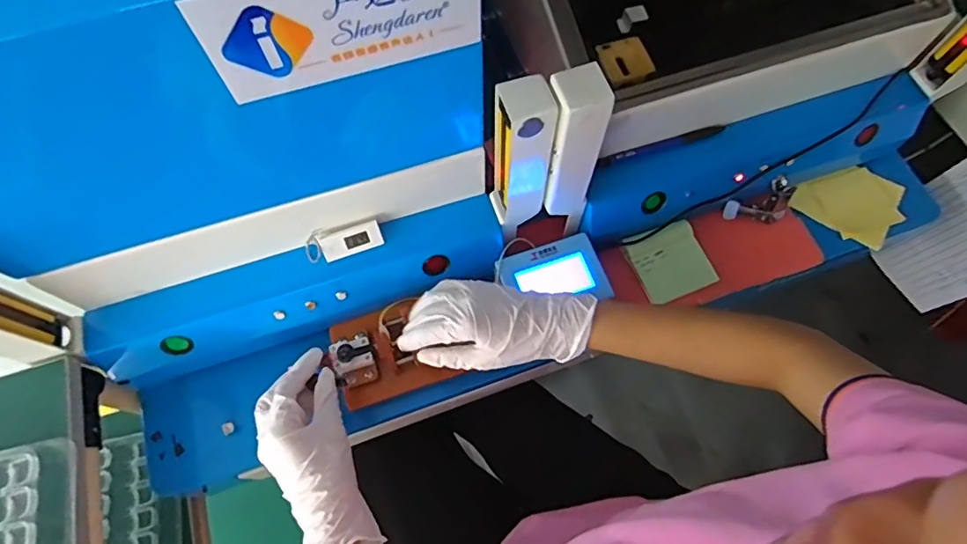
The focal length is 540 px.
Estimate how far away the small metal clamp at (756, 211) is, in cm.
57.8
